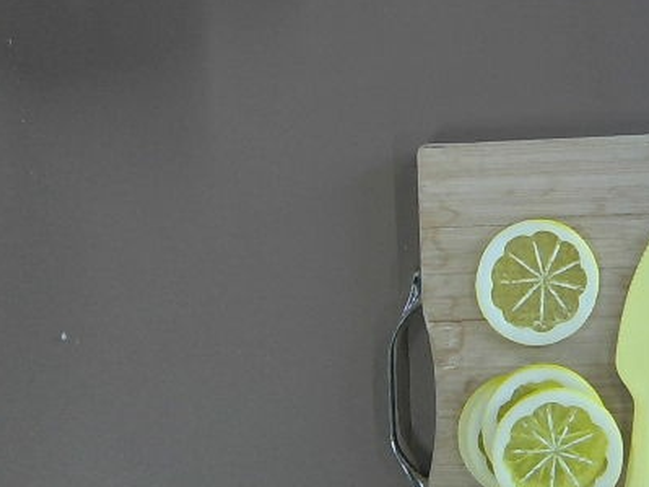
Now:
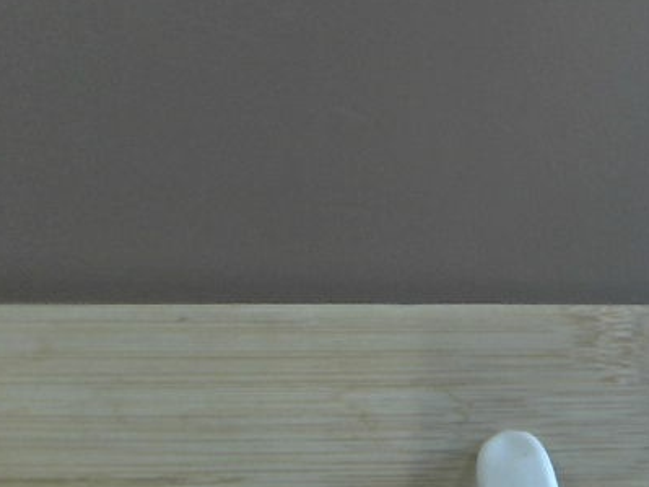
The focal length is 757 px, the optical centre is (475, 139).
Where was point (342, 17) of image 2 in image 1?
out of view
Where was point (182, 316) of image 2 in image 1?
out of view
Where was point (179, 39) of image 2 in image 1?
out of view
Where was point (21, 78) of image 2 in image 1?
[582, 14]
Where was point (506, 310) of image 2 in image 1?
out of view
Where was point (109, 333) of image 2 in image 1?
out of view
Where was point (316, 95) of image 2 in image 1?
out of view
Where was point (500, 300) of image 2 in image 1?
out of view
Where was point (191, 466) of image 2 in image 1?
out of view
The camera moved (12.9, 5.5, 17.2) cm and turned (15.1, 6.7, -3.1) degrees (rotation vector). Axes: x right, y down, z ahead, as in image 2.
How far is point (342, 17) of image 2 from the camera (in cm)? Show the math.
In image 1: out of view, so can't triangulate
Depth ≈ 21.5 cm
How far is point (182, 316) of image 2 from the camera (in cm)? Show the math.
In image 1: out of view, so can't triangulate
Depth ≈ 17.1 cm
